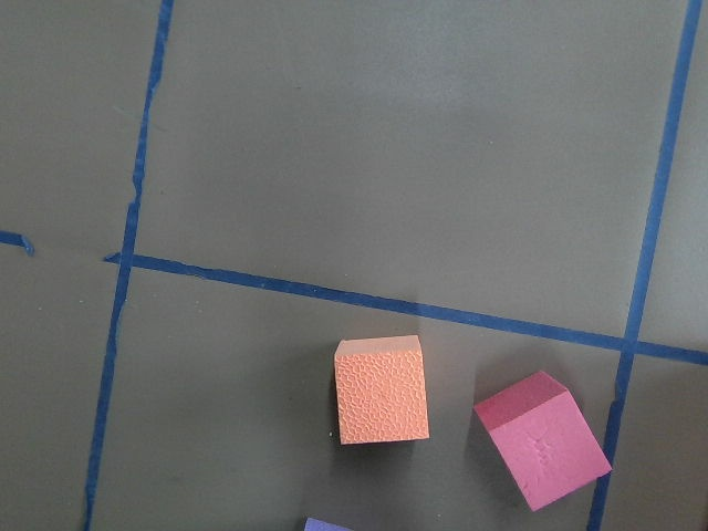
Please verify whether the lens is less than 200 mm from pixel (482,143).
No
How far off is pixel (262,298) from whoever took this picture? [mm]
The depth is 405 mm.
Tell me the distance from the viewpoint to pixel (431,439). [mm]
Approximately 400 mm.
